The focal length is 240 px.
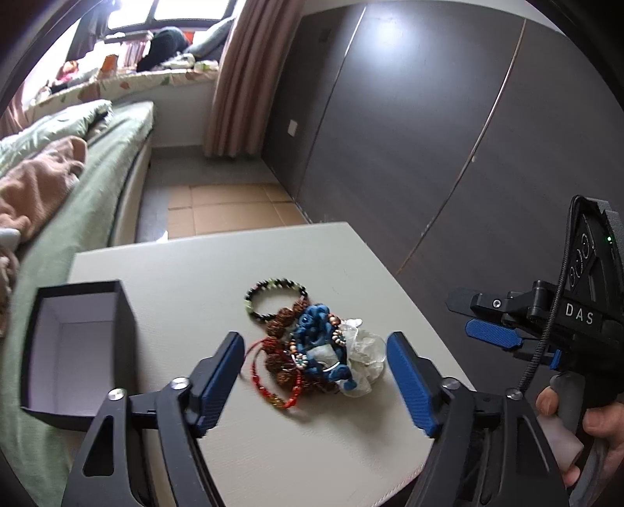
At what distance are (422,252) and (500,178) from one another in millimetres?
332

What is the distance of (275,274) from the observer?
291mm

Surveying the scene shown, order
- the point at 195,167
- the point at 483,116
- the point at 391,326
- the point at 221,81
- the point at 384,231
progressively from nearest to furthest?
the point at 391,326 < the point at 483,116 < the point at 384,231 < the point at 221,81 < the point at 195,167

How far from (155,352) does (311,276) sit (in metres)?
0.205

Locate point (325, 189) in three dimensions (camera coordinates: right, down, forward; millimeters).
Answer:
(54, -368, 1042)

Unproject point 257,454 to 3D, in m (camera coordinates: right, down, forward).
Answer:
(-0.045, 0.146, 0.147)

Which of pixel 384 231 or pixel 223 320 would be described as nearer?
pixel 223 320

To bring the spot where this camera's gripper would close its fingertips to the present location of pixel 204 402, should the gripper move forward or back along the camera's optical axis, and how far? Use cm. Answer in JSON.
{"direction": "back", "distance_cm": 6.5}

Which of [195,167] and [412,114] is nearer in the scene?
[412,114]

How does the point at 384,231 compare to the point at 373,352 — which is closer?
the point at 373,352

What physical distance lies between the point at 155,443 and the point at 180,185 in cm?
135.5

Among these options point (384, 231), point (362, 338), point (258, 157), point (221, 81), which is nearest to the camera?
point (362, 338)

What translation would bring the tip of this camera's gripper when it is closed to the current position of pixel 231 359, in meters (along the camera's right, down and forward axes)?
(-0.035, 0.003, -0.037)

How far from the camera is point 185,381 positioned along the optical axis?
0.235 feet

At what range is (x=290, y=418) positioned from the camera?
17.8 cm

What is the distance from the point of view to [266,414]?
0.175 meters

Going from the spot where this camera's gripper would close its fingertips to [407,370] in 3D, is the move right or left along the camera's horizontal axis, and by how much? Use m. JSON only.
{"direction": "right", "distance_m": 0.038}

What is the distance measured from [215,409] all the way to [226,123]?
1620mm

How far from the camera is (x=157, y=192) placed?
3.432 feet

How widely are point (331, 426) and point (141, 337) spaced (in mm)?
195

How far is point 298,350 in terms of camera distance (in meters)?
0.208

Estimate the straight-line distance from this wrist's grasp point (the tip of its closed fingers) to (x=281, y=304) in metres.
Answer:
0.138

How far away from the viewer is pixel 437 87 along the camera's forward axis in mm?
485

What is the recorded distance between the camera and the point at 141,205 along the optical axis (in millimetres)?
941

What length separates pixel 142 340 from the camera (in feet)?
0.586

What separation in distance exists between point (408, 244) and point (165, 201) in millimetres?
1126

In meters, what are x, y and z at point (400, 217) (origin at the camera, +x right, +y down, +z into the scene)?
(0.278, -0.173, 0.726)
